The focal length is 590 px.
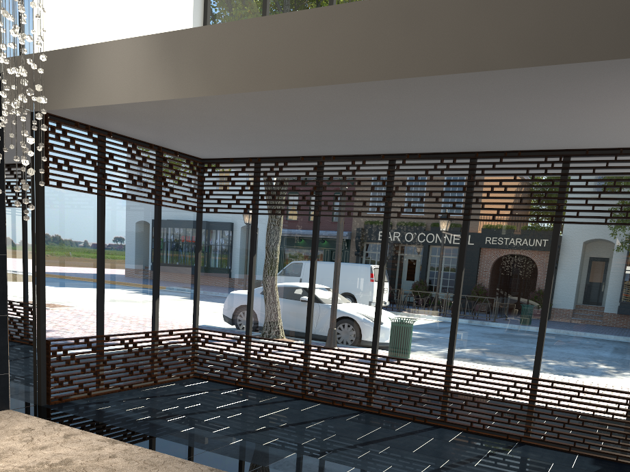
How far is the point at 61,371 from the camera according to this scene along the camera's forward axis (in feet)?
19.3

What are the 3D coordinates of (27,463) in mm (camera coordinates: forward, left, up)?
(4075, 2110, -1633)

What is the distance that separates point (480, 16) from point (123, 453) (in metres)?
3.92

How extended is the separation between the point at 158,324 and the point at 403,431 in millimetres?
3292

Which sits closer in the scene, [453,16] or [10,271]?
[453,16]

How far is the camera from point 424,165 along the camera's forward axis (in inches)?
252

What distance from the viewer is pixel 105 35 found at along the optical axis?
21.8ft

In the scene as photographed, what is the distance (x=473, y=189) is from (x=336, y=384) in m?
2.59

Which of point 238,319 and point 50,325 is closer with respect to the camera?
point 50,325

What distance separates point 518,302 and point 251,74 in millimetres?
3244

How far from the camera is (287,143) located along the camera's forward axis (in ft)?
21.2

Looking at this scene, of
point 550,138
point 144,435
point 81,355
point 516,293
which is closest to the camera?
point 144,435

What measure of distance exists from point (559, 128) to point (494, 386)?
2463mm

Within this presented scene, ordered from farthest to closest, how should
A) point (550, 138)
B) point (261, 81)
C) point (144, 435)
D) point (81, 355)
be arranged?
point (81, 355)
point (550, 138)
point (144, 435)
point (261, 81)

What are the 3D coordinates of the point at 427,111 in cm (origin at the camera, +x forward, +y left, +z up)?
(480, -85, 91)

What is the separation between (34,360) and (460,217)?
14.8ft

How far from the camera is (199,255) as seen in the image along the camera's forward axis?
782cm

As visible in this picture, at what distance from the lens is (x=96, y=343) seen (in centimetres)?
641

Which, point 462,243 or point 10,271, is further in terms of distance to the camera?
point 462,243

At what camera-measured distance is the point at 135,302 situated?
6912 millimetres

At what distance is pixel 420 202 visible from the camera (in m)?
6.32

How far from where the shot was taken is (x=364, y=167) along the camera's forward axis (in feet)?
22.2

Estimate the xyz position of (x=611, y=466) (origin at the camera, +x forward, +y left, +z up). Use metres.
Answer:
(5.00, -2.69, -2.04)
